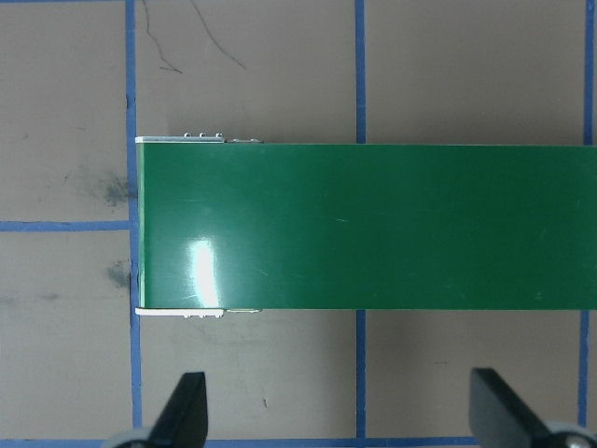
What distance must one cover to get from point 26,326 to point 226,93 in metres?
0.329

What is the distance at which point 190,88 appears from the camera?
1.495ft

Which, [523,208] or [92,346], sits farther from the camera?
[92,346]

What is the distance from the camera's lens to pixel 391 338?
46.4cm

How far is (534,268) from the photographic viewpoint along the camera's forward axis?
1.283 feet

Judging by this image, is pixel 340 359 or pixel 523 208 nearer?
pixel 523 208

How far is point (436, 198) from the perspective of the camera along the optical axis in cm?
38.9

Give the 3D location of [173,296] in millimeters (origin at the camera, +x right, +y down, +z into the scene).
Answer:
(-118, 68, 390)

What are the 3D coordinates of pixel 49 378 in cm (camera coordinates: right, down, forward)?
(-27.4, 17.0, 46.4)

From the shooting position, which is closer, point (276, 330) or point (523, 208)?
point (523, 208)

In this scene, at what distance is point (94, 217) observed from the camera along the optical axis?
45.9 cm

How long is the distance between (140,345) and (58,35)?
1.120 ft

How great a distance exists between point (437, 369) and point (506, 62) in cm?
33.7

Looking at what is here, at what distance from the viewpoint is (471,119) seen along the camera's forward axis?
459mm

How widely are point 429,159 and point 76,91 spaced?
369 mm

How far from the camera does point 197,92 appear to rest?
456 millimetres

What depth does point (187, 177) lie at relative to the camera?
0.388 metres

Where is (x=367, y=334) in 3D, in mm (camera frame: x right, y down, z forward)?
(68, 122, 464)

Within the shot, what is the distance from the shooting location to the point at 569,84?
458 mm

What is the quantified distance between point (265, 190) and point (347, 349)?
0.653 ft

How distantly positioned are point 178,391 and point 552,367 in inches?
18.43
